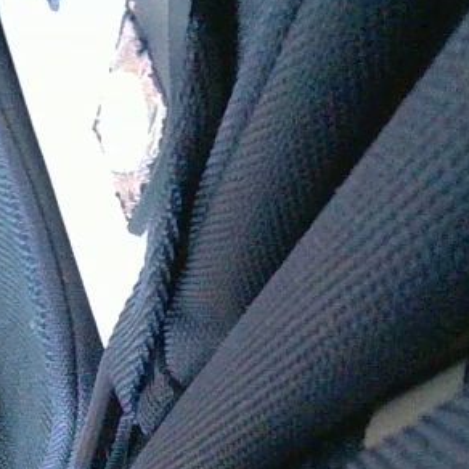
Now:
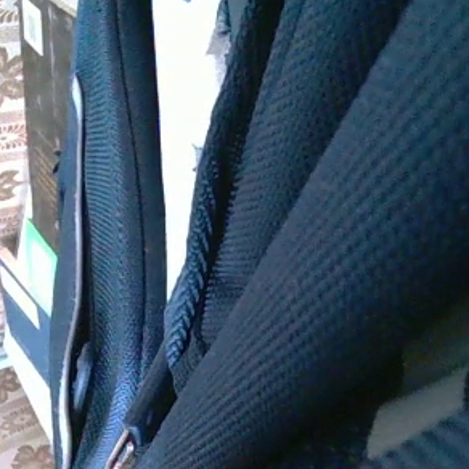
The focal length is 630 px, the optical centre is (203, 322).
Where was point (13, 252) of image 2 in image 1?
out of view
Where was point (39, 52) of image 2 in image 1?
out of view
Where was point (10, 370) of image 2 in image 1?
out of view
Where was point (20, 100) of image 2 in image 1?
out of view
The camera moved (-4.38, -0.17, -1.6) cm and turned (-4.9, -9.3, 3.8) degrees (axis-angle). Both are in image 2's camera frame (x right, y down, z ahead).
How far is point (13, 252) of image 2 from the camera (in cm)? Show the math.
Same point in image 1: out of view, so can't triangulate
Estimated depth: about 69.3 cm
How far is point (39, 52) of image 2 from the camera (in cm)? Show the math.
Same point in image 1: out of view, so can't triangulate
Estimated depth: about 43.3 cm
